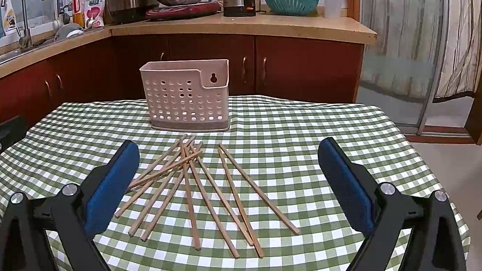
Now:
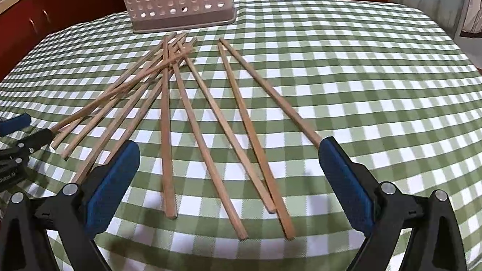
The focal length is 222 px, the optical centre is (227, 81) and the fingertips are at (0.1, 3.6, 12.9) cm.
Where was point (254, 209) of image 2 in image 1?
[242, 244]
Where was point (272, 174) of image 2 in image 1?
[252, 227]
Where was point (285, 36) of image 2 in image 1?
[264, 144]
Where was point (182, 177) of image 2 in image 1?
[202, 229]
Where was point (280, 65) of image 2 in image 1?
[259, 165]
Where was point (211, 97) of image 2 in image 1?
[216, 185]
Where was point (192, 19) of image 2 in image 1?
[199, 125]
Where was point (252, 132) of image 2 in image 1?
[240, 206]
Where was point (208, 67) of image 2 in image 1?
[212, 165]
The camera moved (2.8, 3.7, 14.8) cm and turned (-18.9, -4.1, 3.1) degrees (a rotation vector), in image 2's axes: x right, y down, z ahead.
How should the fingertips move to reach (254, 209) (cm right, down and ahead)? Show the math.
Same point in image 1: (242, 244)
Lens distortion: too large to triangulate
Depth by eye: about 12.8 cm
Right of the camera: about 1.8 cm
Down from the camera: about 8.5 cm
From the fingertips = (right, down, depth) - fingertips = (1.8, 8.5, 12.8) - (0.1, 3.6, 12.9) = (1.7, 4.9, -0.1) cm
Between the fingers? no
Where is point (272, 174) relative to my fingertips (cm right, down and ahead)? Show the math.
Same point in image 1: (252, 227)
Lens distortion: too large to triangulate
Depth by eye: about 14.0 cm
Right of the camera: about 3.1 cm
Down from the camera: about 6.4 cm
From the fingertips = (right, down, depth) - fingertips = (3.1, 6.4, 14.0) - (0.1, 3.6, 12.9) = (3.0, 2.8, 1.1) cm
Between the fingers? no
